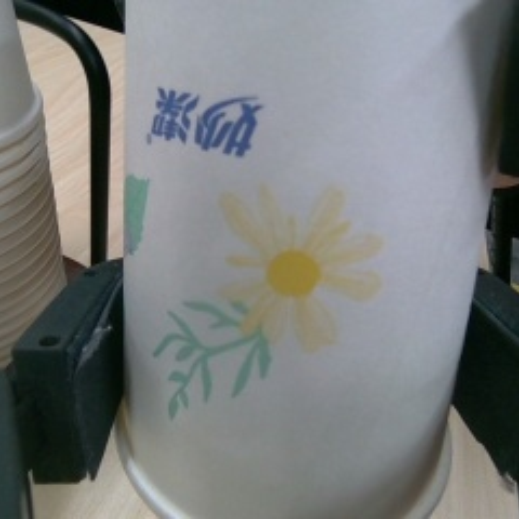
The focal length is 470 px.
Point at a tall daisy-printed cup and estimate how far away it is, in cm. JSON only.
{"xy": [308, 124], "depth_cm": 4.6}
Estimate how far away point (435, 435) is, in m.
0.067
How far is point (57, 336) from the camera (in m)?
0.063
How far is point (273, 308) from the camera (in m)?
0.052
